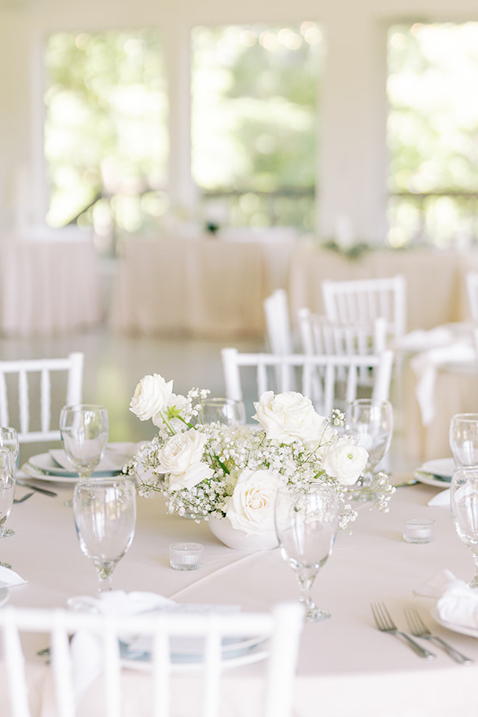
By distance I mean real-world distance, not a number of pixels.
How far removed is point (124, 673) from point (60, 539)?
26.0 inches

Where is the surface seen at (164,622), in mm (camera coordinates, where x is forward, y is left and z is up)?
(1333, 77, -274)

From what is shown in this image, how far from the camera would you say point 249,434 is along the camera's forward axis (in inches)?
87.2

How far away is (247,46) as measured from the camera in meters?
12.3

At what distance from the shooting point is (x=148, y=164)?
41.7 feet

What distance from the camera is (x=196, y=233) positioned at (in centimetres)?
1133

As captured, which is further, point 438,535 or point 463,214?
point 463,214

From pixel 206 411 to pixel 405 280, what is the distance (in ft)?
23.3

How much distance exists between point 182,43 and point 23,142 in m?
2.02

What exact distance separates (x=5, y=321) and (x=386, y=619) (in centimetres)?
925

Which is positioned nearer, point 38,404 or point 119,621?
point 119,621

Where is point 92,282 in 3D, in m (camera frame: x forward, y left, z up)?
(11.54, 1.31, 0.67)

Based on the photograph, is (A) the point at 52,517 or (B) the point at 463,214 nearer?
(A) the point at 52,517

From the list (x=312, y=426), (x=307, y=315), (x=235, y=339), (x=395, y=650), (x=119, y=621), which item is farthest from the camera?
(x=235, y=339)

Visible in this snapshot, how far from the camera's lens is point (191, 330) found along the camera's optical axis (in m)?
11.0

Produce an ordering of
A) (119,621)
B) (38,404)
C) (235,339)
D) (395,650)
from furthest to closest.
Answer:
(235,339) > (38,404) > (395,650) > (119,621)

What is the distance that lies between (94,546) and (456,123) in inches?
403

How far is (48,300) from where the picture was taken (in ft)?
36.1

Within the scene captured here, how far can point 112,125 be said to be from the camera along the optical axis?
12845mm

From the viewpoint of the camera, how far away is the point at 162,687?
4.55ft

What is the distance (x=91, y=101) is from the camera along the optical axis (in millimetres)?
12971

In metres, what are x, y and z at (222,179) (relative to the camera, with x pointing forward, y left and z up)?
(12.51, 0.16, 1.72)

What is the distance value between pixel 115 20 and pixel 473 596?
451 inches
